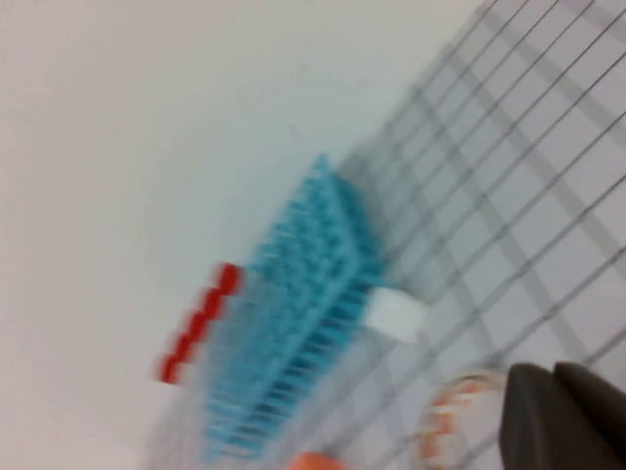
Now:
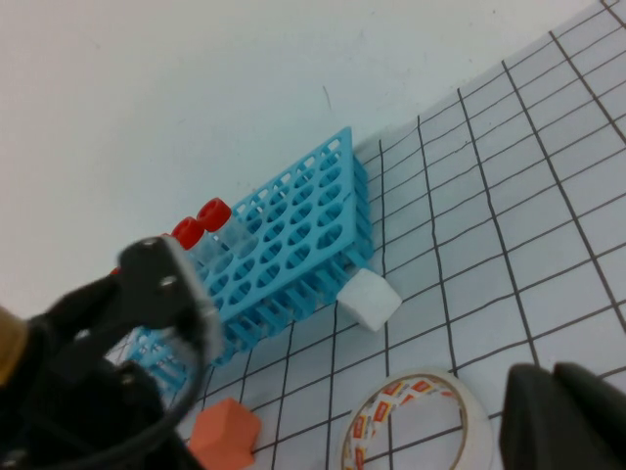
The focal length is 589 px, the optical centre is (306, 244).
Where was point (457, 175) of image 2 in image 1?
[439, 166]
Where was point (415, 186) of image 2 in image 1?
[405, 188]
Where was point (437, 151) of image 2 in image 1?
[416, 148]
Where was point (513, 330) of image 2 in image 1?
[538, 305]
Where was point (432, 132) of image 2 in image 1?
[405, 131]
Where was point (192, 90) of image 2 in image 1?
[169, 170]
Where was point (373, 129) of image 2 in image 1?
[347, 146]
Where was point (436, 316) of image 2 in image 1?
[464, 312]
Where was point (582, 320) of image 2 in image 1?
[599, 276]
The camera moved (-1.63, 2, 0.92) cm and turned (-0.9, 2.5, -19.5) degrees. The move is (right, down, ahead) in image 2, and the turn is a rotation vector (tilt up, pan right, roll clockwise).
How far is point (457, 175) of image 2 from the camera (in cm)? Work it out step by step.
In image 1: (439, 166)
Lens distortion: small
With the camera's turn undone = (439, 166) rotated by (0.9, -2.5, 19.5) degrees = (433, 202)
Parallax in y = 202 - 175 = 27 px
Pixels from centre = 202 - 244 = -42 px
Depth = (focal length * move down - pixels from centre * move ahead) / parallax = (589 * 2 - (-42) * 0.92) / 27 = (1178 - (-38.64)) / 27 = 1216.64 / 27 = 45.1 cm
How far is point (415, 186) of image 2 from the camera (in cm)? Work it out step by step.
In image 1: (405, 188)
Lens distortion: small
With the camera's turn undone = (405, 188) rotated by (0.9, -2.5, 19.5) degrees = (394, 211)
Parallax in y = 211 - 186 = 25 px
Pixels from centre = 211 - 244 = -33 px
Depth = (focal length * move down - pixels from centre * move ahead) / parallax = (589 * 2 - (-33) * 0.92) / 25 = (1178 - (-30.36)) / 25 = 1208.36 / 25 = 48.3 cm
